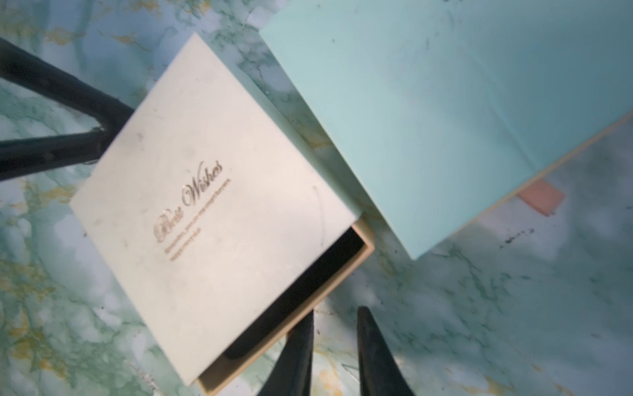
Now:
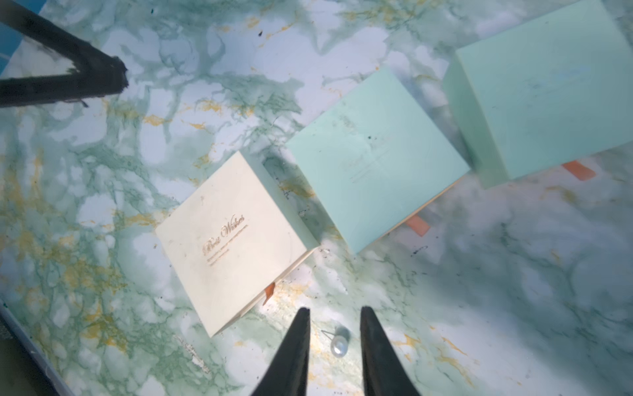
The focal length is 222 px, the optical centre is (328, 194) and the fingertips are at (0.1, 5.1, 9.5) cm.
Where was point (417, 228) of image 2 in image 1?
[534, 199]
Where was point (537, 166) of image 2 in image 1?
out of view
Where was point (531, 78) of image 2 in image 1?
out of view
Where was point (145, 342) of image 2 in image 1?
[89, 367]
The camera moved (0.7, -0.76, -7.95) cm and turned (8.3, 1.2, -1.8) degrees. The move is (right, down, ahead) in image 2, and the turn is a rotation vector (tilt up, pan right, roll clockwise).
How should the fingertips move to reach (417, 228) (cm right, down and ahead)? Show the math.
Match in image 1: (534, 199)
Lens distortion: small
With the camera's turn undone = (534, 199) rotated by (-8.3, -1.2, 1.8) degrees = (528, 238)
Disparity in x = 528 − 417 = 111 px
Pixels from centre = 528 − 328 = 200 px
Depth = (focal length × move right − pixels from centre × move ahead) / disparity = (222 × 0.7 − 200 × (-7.95)) / 111 = (155.4 − (-1590)) / 111 = 1745.4 / 111 = 15.7 cm
Right of the camera = (x − centre x) × depth / focal length = (417 − 328) × 15.7 / 222 = 6.3 cm
Down from the camera = (y − centre y) × depth / focal length = (228 − 194) × 15.7 / 222 = 2.4 cm
Offset = (right, down, depth) − fingertips = (6.3, 2.4, 15.7) − (0.1, 5.1, 9.5) = (6.2, -2.7, 6.2) cm
Is that point where the fingertips would close? no
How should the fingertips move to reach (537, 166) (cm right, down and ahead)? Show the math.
Match in image 1: out of view, so can't triangulate
Depth ≈ 13.5 cm
Right of the camera = (x − centre x) × depth / focal length = (537 − 328) × 13.5 / 222 = 12.7 cm
Down from the camera = (y − centre y) × depth / focal length = (166 − 194) × 13.5 / 222 = -1.7 cm
Offset = (right, down, depth) − fingertips = (12.7, -1.7, 13.5) − (0.1, 5.1, 9.5) = (12.6, -6.8, 4.0) cm
Is that point where the fingertips would close? no
